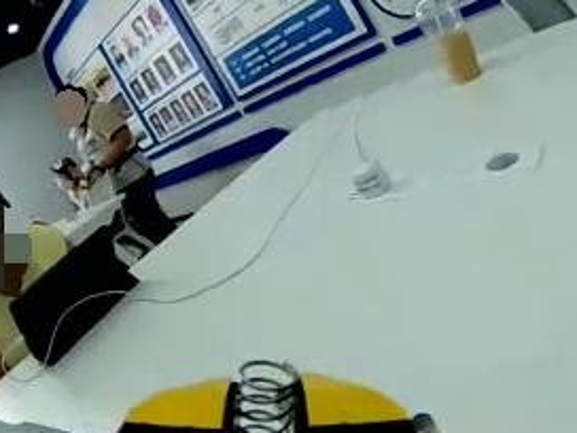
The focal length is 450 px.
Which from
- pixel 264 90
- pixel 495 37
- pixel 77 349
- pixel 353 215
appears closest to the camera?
pixel 353 215

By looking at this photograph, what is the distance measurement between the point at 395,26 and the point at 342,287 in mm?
2083

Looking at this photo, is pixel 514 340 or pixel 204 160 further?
pixel 204 160

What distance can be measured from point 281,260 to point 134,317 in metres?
0.243

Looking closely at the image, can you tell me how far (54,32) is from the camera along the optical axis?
12.534ft

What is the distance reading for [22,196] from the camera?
13.410 feet

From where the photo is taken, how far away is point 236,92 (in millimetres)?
3020

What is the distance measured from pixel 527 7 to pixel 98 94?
13.065 feet

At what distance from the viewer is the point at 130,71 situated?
349.9cm

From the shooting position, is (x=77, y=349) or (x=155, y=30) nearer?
(x=77, y=349)

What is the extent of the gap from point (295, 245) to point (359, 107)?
63.1 centimetres

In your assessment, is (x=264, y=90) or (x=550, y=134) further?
(x=264, y=90)

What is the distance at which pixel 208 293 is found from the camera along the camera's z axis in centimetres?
56.1

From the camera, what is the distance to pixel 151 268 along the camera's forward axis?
0.794 m

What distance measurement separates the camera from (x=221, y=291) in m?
0.551

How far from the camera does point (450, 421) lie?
0.225m

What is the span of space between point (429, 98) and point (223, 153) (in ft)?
9.231

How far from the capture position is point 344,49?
239.0cm

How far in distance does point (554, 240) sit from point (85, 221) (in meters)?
2.249

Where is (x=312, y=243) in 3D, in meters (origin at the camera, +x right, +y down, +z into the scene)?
(0.030, 0.032, 0.541)

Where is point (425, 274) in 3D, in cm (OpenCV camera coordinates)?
(11.5, 5.1, 36.4)

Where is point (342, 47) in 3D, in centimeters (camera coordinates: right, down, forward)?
(31.4, -94.9, 238.9)

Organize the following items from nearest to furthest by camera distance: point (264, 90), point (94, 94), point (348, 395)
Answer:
point (348, 395)
point (264, 90)
point (94, 94)
